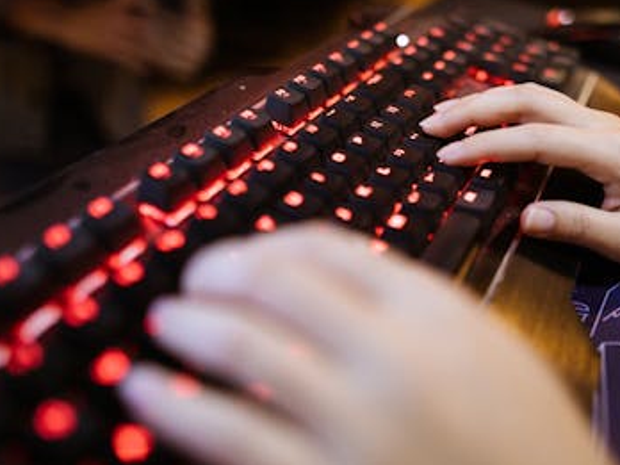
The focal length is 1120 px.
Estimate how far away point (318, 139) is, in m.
0.414
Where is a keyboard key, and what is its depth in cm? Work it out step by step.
Position in the image: (164, 187)
Endpoints: (138, 186), (195, 189)
Size in the image = √((195 - 138)² + (189 - 186)²) = 57 px
Real size ≈ 1.9 cm
Depth = focal length · real size / size in the image = 1120 · 1.9 / 57 = 37.3 cm
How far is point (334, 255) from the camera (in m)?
0.318
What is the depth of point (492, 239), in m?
0.418
